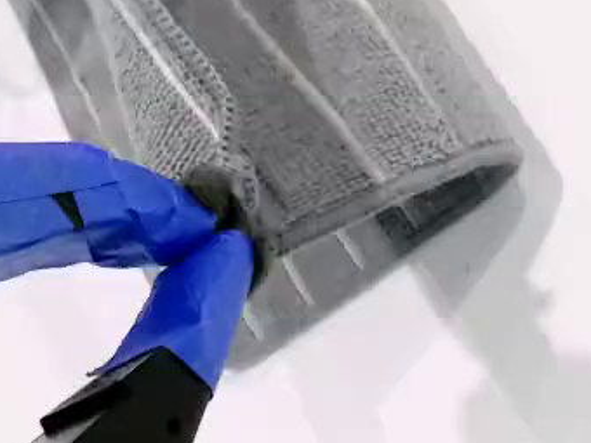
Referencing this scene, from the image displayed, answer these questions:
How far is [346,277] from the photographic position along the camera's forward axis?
253mm

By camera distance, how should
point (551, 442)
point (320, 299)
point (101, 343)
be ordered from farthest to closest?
point (101, 343)
point (320, 299)
point (551, 442)

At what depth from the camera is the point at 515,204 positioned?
214mm

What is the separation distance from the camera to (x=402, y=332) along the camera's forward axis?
24.1 cm

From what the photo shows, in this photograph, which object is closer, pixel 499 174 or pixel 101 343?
pixel 499 174

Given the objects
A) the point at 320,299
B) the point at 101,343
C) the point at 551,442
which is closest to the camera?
the point at 551,442

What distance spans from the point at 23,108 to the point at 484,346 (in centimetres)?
24.4

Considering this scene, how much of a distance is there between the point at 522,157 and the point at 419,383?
0.074 metres

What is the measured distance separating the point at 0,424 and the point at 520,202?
28.6cm

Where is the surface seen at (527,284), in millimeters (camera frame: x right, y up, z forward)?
(63, -17, 214)

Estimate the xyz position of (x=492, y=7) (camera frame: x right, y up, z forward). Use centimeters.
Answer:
(5.5, 6.0, 21.5)

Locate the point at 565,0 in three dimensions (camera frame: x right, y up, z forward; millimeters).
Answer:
(71, 58, 202)

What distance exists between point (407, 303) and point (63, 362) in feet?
0.597

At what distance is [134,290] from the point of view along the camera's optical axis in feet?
1.057

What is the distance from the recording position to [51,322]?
1.178 feet

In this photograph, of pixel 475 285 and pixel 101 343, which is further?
pixel 101 343

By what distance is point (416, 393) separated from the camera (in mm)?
238

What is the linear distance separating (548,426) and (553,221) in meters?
0.054

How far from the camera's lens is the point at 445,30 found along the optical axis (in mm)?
223

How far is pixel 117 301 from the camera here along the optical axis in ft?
1.081

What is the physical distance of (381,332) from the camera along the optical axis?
0.806ft
